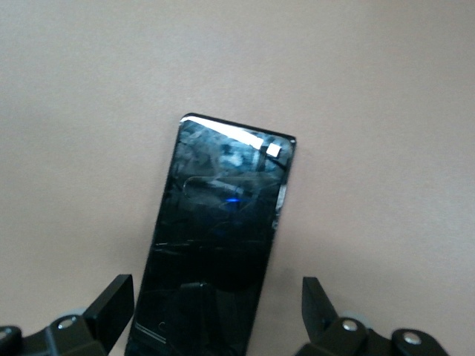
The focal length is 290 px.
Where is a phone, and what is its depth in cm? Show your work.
Position in the image: (225, 192)
Opposite edges: (154, 232), (267, 259)
Span in pixels = √((267 - 154)² + (259 - 232)²) = 116 px
True span ≈ 7.0 cm
Distance from the camera = focal length · true span / span in pixels = 290 · 7.0 / 116 = 17.5 cm
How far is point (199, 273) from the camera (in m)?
0.172
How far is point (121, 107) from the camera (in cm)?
18.3
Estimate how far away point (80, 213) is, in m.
0.183
